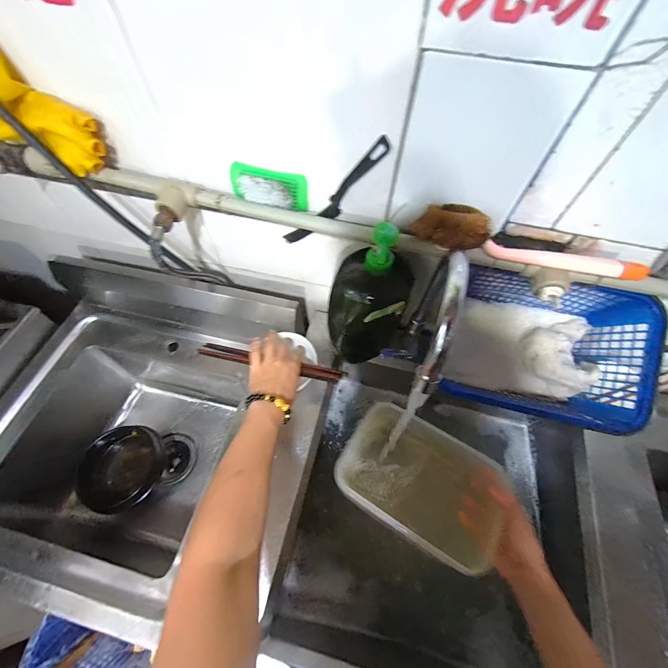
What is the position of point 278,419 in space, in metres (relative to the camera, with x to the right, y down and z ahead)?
(-0.071, 0.111, 0.399)

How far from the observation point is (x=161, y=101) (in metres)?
0.367

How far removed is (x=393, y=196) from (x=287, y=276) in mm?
275

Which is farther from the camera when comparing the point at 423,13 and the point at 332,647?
the point at 332,647

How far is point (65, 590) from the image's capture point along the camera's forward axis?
423mm

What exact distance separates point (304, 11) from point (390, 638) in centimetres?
86.7

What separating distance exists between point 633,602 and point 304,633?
491 millimetres

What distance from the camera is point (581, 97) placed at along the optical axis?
0.272m

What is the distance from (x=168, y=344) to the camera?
0.640 m

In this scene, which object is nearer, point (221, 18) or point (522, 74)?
point (522, 74)

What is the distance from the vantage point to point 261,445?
352mm

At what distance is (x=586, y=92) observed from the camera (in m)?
0.270

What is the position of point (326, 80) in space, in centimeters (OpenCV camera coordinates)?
(-0.8, -27.7, 33.8)

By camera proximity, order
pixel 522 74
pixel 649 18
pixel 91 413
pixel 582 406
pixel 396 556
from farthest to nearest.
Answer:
pixel 91 413 > pixel 396 556 > pixel 582 406 > pixel 522 74 > pixel 649 18

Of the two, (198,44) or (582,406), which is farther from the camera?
(582,406)

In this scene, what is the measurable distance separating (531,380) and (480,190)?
310mm

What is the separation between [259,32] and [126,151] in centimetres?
25.3

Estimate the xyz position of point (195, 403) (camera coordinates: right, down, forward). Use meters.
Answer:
(-0.343, 0.173, 0.768)

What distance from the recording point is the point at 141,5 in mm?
304

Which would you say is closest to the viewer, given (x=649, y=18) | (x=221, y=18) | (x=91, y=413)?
(x=649, y=18)

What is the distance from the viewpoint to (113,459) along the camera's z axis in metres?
0.664

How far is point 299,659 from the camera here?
0.411m

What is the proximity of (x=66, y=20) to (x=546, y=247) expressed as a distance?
1.958 feet
